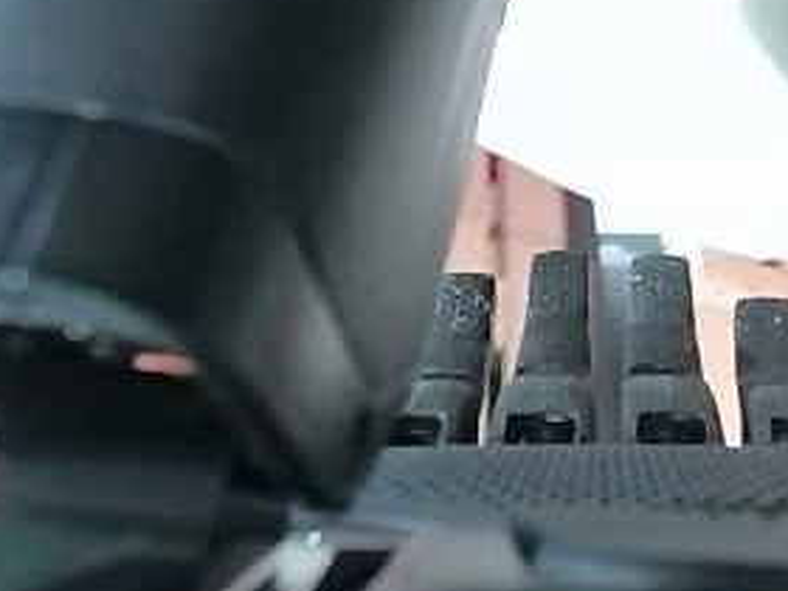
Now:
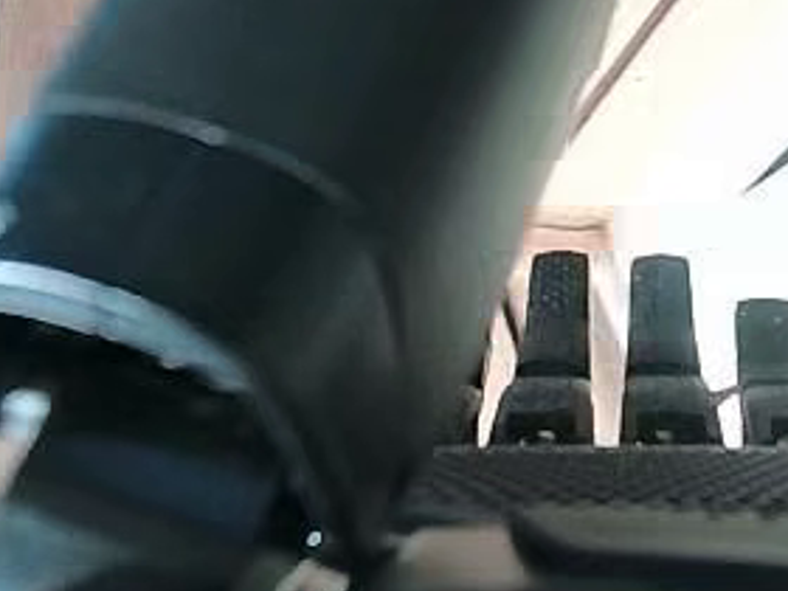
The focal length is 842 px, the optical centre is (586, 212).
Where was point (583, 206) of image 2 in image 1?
out of view
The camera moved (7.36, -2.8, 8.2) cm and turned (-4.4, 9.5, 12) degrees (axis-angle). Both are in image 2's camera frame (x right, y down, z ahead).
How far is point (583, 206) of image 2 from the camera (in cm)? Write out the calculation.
Same point in image 1: out of view, so can't triangulate
Estimated depth ~ 50.7 cm
